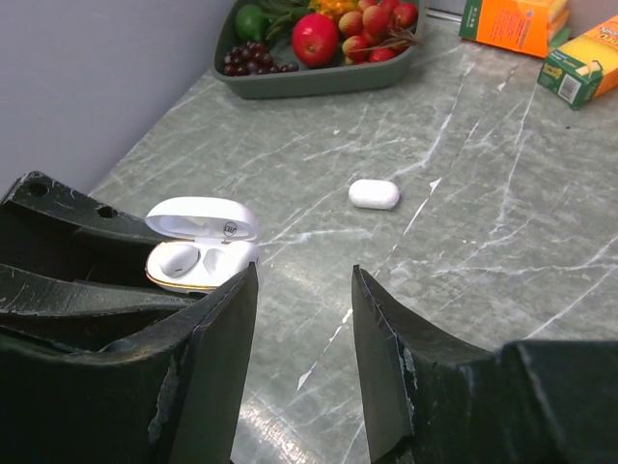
> The tiny white plastic earbud near (177, 258) — depth in meters? Answer in JSON.
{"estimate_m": 0.174}
> For a two-finger grasp, how wide is the tiny white plastic earbud near (177, 258) in meters? Answer in JSON.
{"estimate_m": 0.018}
> I need the actual distance from the charging case near (205, 222) to the tiny white plastic earbud near (177, 258), not the on-screen one. Use meters. Answer in JSON.
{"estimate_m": 0.021}
